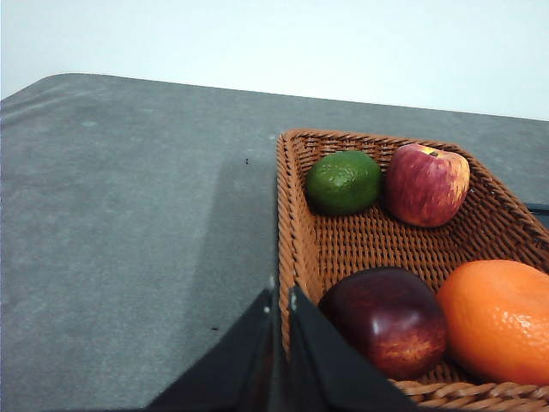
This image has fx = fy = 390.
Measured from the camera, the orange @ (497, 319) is 20.3 centimeters away.
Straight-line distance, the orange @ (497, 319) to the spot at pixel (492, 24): 63.0 centimeters.
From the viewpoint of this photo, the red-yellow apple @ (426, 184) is 32.8 centimeters away.
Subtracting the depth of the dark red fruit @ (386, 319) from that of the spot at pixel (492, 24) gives 46.6 centimeters.
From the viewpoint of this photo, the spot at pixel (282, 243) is 24.0 centimeters away.
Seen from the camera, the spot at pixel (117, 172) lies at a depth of 41.7 centimeters.
